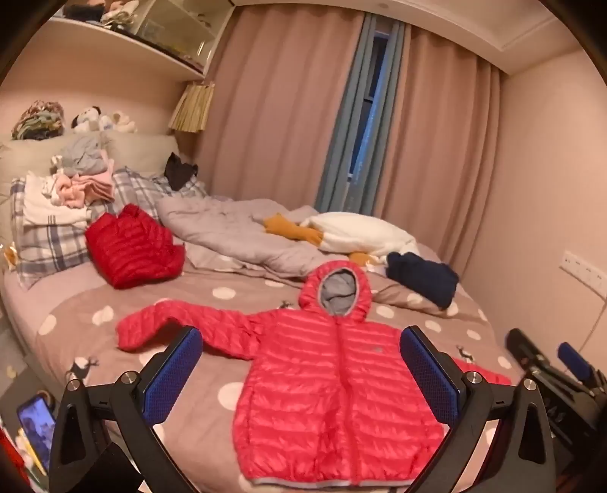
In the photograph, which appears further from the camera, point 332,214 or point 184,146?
point 184,146

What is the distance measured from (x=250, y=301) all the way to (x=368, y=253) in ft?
1.825

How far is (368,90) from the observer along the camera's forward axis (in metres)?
1.297

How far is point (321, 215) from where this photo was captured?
1.014 m

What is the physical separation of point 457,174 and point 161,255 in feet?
5.858

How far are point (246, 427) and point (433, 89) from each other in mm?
1977

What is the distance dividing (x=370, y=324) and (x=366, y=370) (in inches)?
7.97

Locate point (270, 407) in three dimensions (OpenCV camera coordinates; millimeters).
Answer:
(-53, 239, 325)

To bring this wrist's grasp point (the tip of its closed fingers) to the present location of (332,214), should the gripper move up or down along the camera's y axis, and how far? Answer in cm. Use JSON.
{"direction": "up", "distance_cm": 24.4}

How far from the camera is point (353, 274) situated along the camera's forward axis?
743 millimetres

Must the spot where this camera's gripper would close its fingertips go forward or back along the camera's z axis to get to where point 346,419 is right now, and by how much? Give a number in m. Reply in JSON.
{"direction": "forward", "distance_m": 0.178}

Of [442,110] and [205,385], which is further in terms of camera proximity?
[442,110]

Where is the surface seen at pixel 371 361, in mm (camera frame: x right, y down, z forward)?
(156, 229, 487)

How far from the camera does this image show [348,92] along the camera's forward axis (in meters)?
1.263

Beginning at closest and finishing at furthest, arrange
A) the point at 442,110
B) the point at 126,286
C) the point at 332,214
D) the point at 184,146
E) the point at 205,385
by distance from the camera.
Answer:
the point at 205,385
the point at 126,286
the point at 332,214
the point at 442,110
the point at 184,146

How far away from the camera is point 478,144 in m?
1.208

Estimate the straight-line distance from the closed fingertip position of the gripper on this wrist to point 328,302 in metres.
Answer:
0.582

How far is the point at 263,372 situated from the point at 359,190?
4.436 feet

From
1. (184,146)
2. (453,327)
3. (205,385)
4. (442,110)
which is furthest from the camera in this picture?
(184,146)

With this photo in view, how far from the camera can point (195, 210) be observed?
3.475ft

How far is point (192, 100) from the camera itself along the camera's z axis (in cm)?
128.5

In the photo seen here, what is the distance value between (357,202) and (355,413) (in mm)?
1365

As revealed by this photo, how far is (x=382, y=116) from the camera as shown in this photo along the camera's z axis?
128.5cm

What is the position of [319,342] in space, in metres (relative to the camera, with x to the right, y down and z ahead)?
(0.038, 0.190, 0.525)

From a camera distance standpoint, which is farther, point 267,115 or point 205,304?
point 267,115

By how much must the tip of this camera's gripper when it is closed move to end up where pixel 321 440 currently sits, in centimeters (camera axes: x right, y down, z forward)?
(2.9, 24.2, 15.3)

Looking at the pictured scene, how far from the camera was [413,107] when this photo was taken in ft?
3.991
